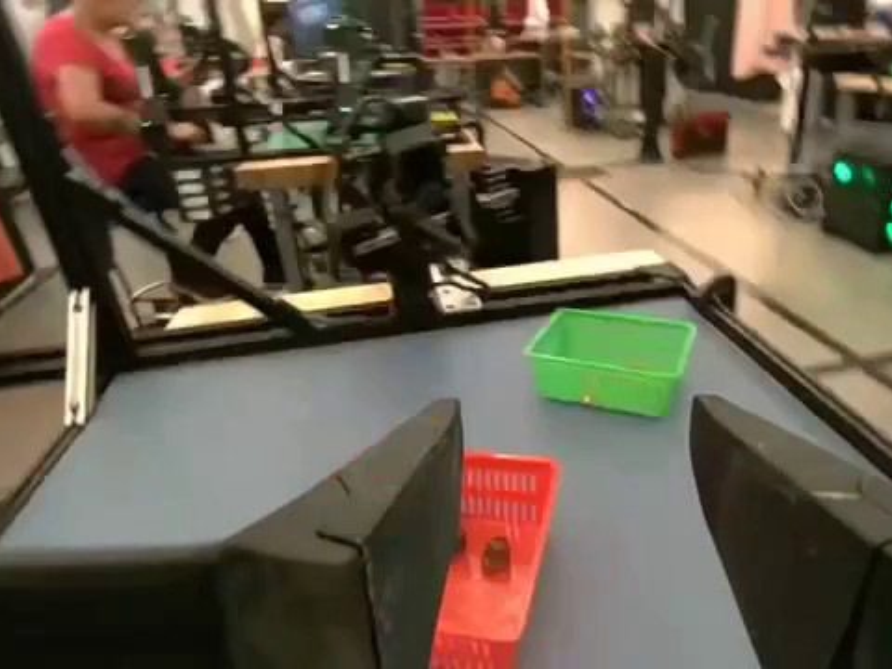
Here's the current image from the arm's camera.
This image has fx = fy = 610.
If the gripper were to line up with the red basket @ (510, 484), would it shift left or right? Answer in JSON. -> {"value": "left"}
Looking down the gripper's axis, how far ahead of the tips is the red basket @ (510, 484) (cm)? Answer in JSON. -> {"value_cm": 29}
